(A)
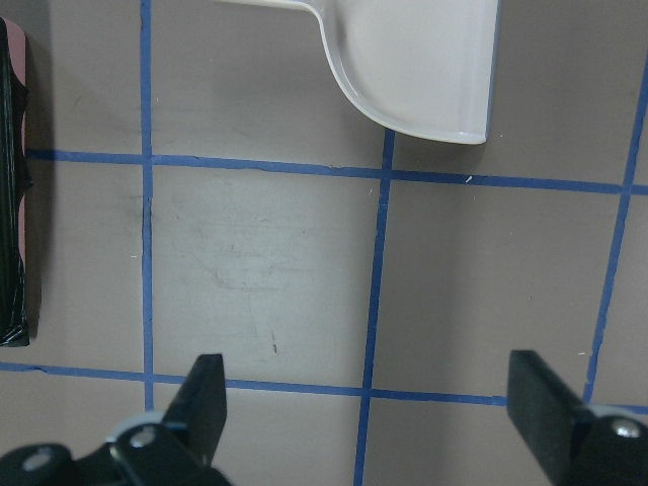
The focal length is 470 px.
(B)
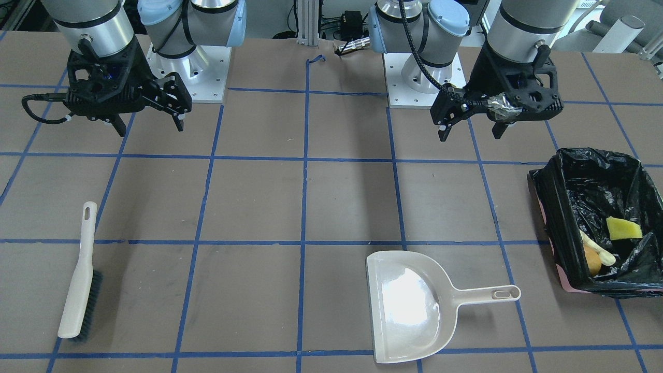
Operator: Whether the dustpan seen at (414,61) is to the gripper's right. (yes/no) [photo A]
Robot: yes
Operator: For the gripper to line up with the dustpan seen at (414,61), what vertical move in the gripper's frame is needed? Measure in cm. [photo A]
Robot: up by 14.5 cm
